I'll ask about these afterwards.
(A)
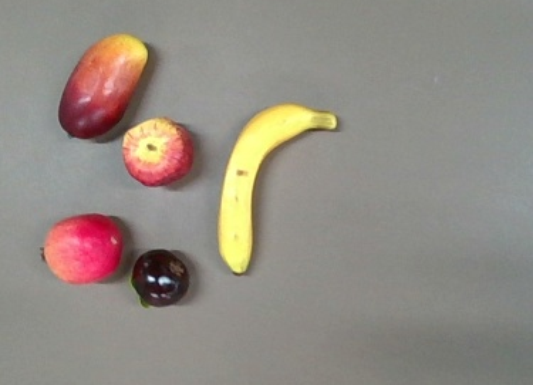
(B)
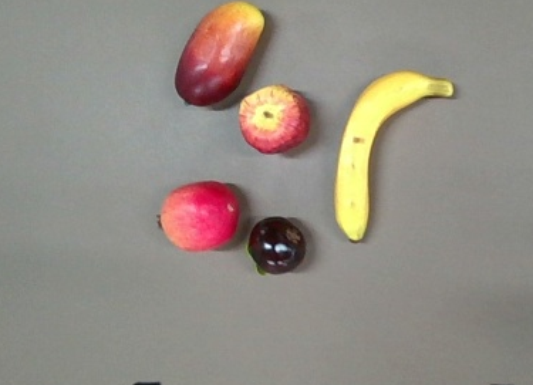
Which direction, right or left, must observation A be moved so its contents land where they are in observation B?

Right

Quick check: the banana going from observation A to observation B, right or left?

Right

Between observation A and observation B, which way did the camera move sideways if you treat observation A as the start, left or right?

Left

